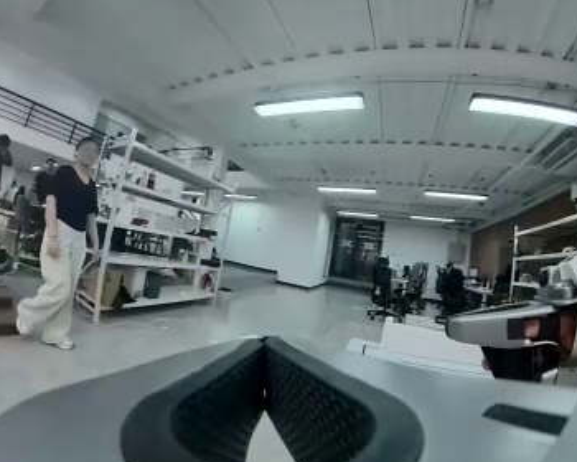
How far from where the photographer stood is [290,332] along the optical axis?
124.69 inches

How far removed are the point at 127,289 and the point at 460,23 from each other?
410.3 centimetres

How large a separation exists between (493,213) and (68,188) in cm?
745.8

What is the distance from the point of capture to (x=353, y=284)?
6.035 meters

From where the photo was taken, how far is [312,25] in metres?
1.754

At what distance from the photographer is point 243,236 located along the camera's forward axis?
617.3cm

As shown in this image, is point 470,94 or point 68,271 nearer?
point 68,271

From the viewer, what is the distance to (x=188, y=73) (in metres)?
2.523

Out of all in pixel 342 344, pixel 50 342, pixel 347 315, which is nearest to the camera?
pixel 50 342

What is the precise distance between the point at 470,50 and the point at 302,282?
5.104 meters

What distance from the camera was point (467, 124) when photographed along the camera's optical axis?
9.127ft

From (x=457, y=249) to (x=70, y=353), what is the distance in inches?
280.34

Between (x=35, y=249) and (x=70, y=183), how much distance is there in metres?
1.774

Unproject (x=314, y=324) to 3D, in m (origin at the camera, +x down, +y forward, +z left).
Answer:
(1.425, 3.716, -0.402)

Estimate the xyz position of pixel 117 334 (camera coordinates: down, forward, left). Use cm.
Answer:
(99.5, 194.4, 157.5)

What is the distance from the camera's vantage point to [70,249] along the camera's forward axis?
54.10 inches

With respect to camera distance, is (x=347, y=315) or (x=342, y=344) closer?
(x=342, y=344)

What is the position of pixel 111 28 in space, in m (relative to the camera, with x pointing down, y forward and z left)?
(-2.051, 1.697, 1.750)

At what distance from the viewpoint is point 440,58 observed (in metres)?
1.759

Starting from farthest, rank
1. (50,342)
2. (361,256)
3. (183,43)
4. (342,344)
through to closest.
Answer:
1. (361,256)
2. (342,344)
3. (183,43)
4. (50,342)

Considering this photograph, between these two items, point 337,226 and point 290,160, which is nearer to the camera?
point 290,160

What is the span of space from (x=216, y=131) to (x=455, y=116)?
11.935 ft

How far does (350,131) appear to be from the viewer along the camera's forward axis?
141.07 inches
